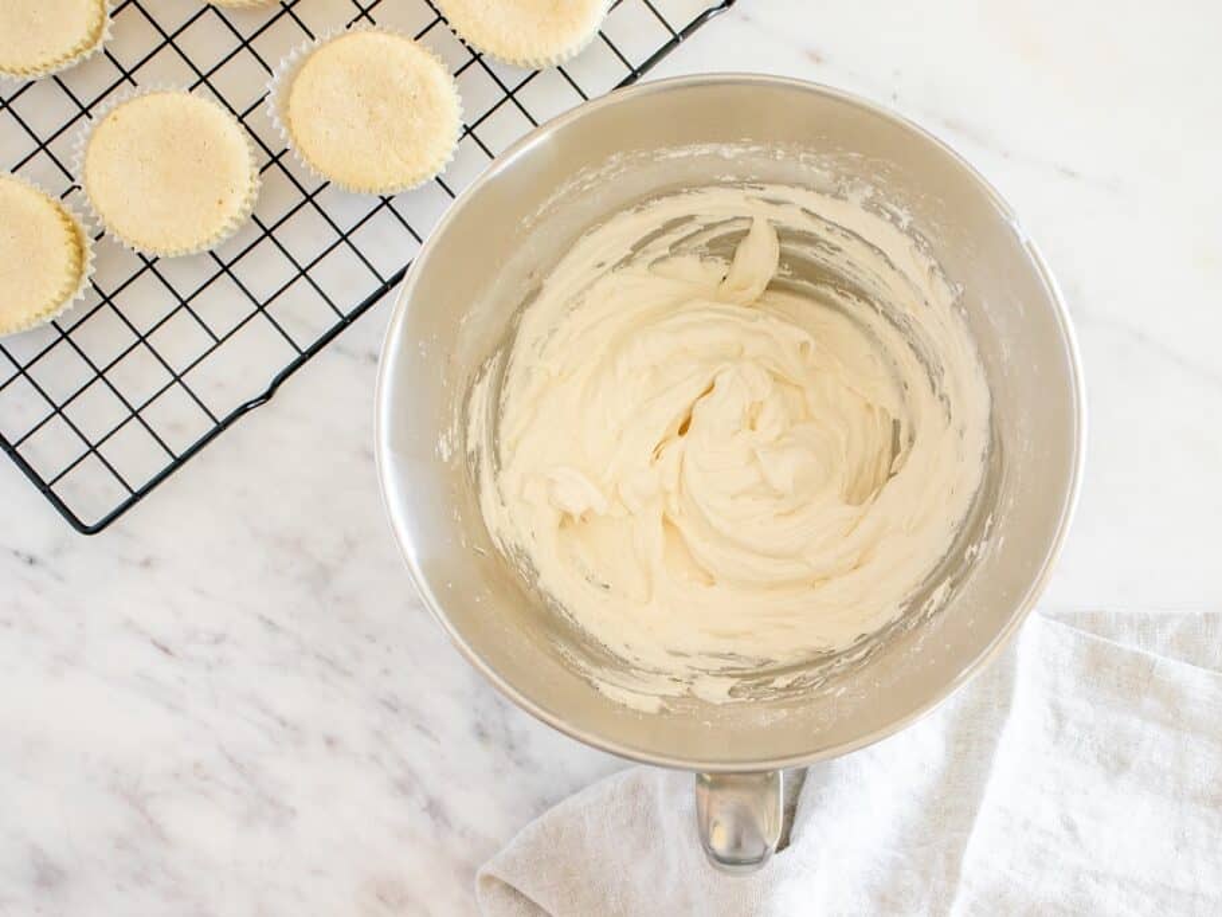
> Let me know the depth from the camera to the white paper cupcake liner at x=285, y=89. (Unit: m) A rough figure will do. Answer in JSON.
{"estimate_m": 0.65}
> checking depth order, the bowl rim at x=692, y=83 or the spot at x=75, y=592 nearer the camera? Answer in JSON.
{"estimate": "bowl rim at x=692, y=83"}
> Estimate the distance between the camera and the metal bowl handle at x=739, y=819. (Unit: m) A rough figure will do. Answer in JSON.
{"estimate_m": 0.59}
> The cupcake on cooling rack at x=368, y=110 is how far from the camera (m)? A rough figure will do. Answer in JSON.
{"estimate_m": 0.65}
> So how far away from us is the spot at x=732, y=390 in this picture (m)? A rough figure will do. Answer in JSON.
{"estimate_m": 0.64}
